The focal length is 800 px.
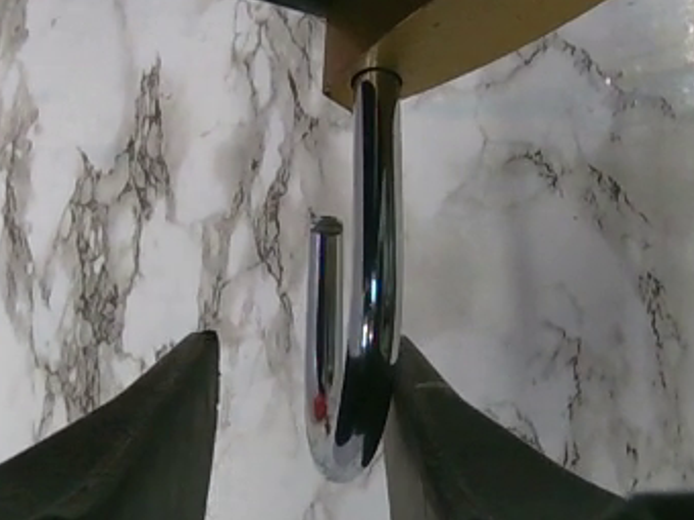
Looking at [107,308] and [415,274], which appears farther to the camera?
[107,308]

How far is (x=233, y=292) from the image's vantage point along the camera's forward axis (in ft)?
0.99

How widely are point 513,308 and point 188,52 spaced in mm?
179

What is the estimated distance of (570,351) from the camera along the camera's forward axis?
23.1cm

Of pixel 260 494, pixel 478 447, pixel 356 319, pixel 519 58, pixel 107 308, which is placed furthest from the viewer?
pixel 107 308

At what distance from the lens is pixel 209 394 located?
0.455 feet

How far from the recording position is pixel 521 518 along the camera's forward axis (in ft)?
0.23

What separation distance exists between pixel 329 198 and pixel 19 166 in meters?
0.18

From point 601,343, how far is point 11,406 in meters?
0.27

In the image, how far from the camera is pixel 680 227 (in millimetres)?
220

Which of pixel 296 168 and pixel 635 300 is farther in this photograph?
pixel 296 168

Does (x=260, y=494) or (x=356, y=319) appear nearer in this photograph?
(x=356, y=319)

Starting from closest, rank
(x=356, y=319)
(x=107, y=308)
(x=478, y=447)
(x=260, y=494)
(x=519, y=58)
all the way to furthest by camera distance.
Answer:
1. (x=478, y=447)
2. (x=356, y=319)
3. (x=519, y=58)
4. (x=260, y=494)
5. (x=107, y=308)

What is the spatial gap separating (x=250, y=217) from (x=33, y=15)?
0.19 meters

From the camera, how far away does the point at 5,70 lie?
1.323ft

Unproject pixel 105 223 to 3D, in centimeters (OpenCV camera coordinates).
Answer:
(-10.5, -1.6, 34.6)

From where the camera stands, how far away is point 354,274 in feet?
0.39

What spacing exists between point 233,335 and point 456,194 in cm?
10.0

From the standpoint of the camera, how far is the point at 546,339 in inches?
9.27

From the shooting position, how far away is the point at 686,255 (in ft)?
0.72

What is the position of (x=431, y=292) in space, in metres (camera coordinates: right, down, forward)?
(0.027, 0.010, 0.258)

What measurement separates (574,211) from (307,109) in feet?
0.36

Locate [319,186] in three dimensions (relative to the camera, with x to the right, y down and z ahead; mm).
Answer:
(-10, -26, 287)
